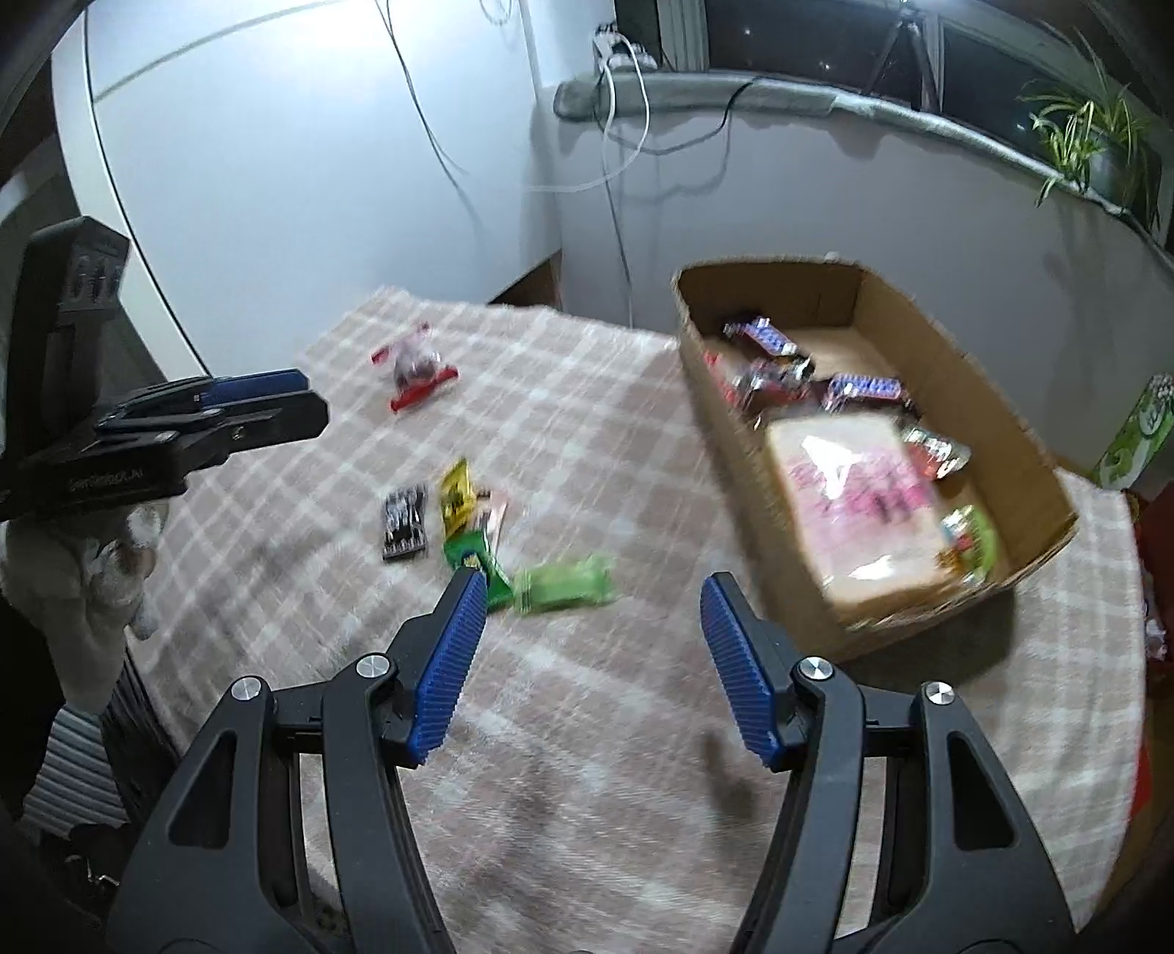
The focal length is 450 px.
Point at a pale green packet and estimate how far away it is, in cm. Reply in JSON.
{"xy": [544, 588], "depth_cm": 21.0}
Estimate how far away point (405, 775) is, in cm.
15.2
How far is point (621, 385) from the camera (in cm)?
30.2
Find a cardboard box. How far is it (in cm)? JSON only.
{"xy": [841, 312], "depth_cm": 31.0}
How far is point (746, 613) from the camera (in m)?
0.093
